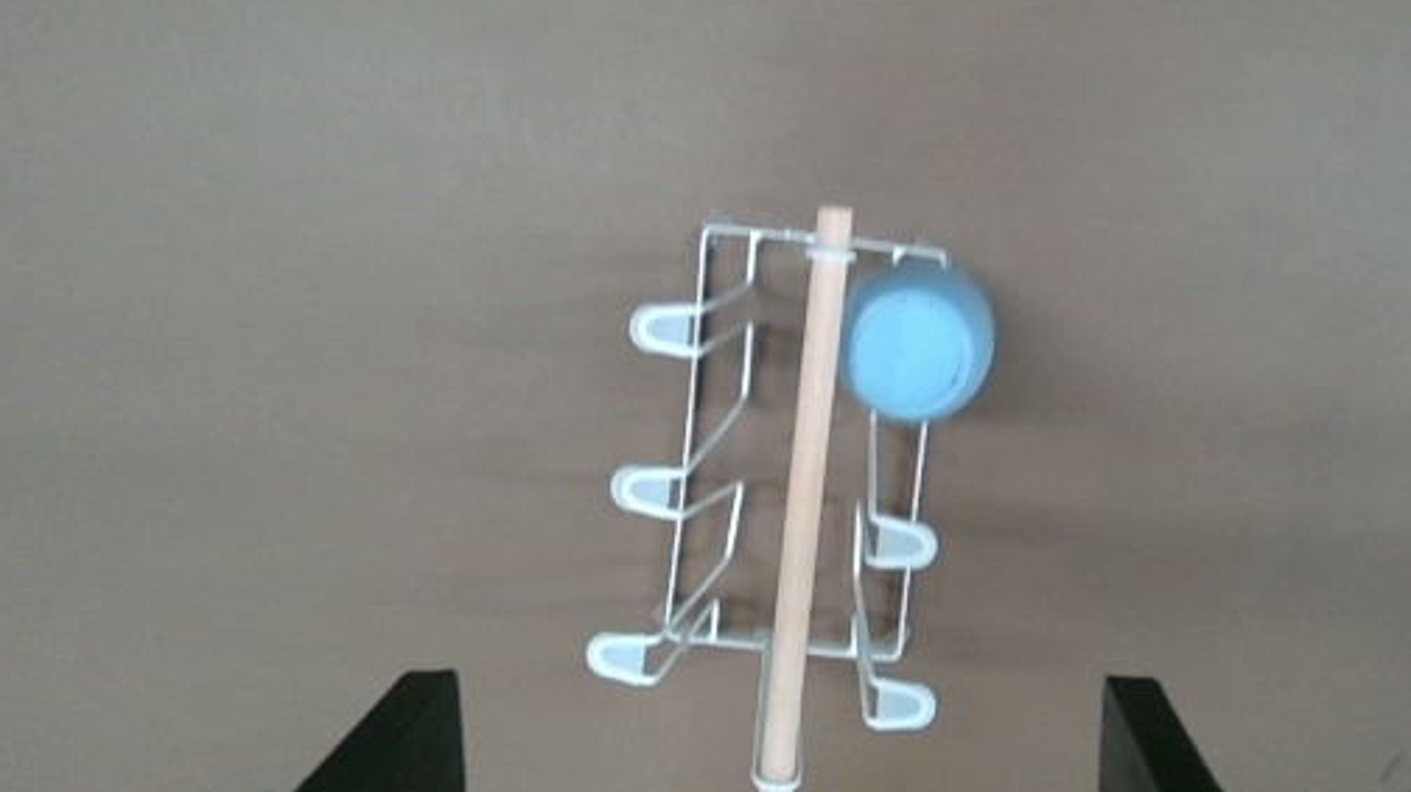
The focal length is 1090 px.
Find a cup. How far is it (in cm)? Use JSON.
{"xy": [919, 345], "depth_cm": 43.7}
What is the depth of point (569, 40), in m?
0.578
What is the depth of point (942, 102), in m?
0.587
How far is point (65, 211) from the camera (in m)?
0.578
